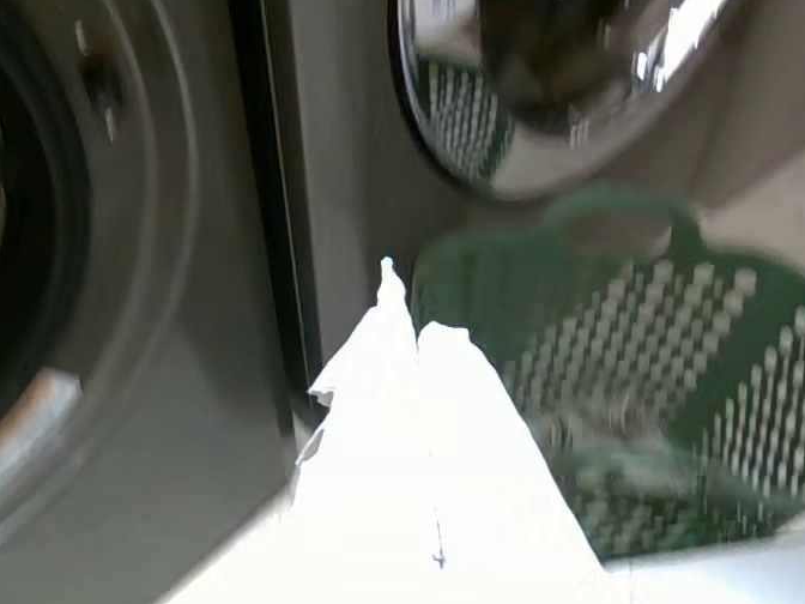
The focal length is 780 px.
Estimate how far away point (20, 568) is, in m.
0.700
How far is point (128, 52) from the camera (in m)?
0.506
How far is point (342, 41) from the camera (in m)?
0.552
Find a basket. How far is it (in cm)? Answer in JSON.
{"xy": [670, 360], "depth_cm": 88.6}
